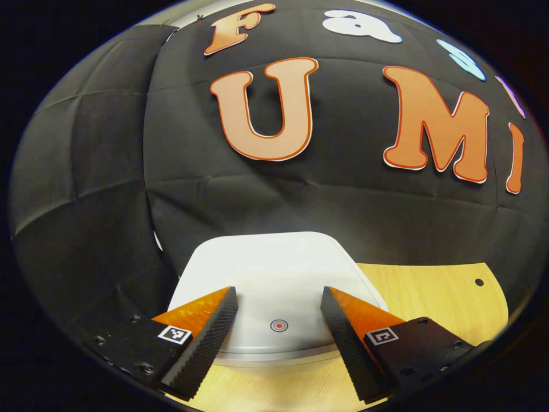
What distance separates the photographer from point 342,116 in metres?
0.383

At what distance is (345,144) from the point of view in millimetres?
416

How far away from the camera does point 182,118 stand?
51.9 cm

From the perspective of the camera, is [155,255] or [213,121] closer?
[213,121]

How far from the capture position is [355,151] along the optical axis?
0.414m

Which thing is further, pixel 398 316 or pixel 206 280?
pixel 398 316

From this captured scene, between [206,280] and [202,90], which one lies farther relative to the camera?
[202,90]

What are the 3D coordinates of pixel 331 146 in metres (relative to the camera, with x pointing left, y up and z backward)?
(-0.147, 0.174, -0.433)

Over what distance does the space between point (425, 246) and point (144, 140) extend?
112.2 centimetres

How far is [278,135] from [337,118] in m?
0.167

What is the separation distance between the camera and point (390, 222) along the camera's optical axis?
46.4cm

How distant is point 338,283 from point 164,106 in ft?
2.598

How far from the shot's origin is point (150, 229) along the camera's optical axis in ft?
2.048

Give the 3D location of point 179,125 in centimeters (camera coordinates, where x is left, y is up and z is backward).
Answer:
(33.7, 32.5, -52.7)

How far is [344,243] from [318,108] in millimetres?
473

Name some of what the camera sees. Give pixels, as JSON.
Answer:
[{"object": "wooden desktop", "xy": [429, 298]}]

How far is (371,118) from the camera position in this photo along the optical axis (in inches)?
13.97

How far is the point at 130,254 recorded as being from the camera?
1.693 feet
